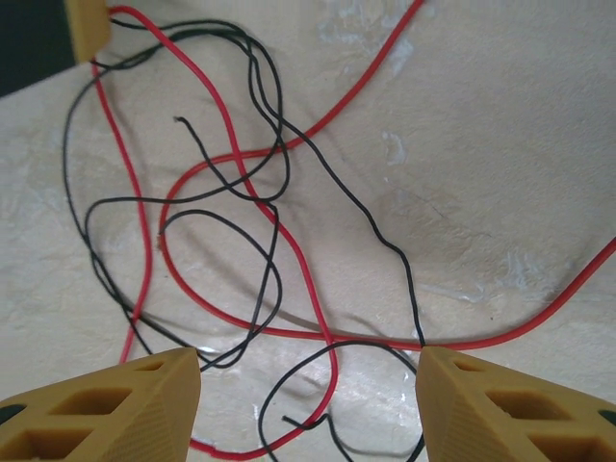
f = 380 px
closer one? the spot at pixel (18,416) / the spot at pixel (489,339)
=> the spot at pixel (18,416)
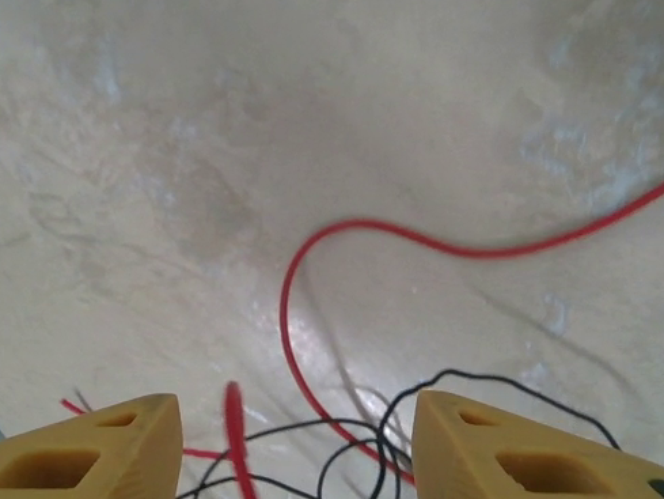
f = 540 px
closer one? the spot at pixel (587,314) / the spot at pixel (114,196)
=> the spot at pixel (587,314)
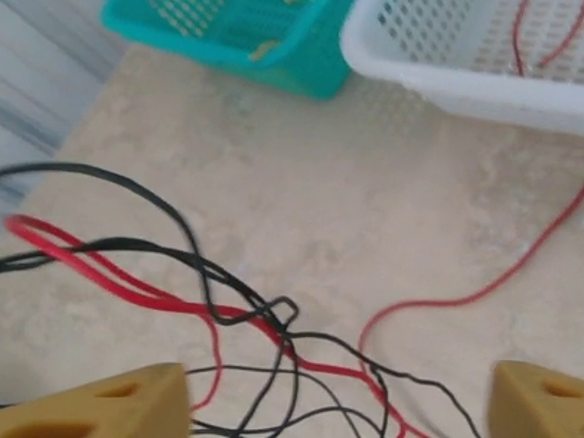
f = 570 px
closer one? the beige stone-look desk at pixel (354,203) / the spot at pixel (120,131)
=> the beige stone-look desk at pixel (354,203)
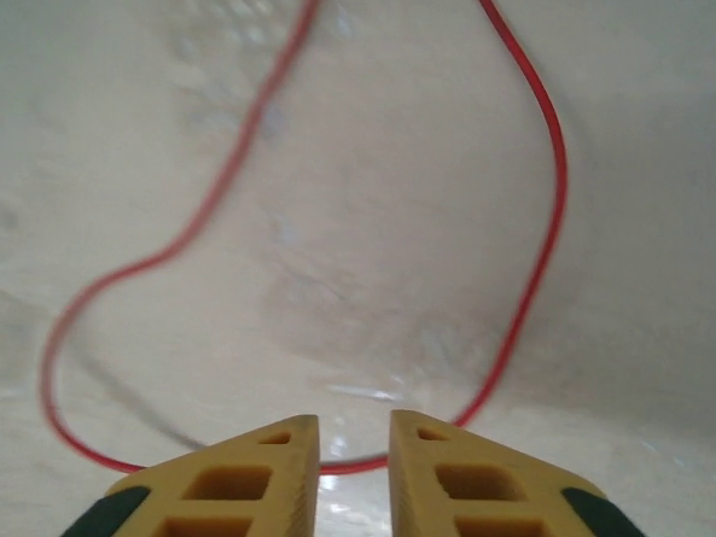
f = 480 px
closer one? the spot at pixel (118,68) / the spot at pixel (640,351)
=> the spot at pixel (640,351)
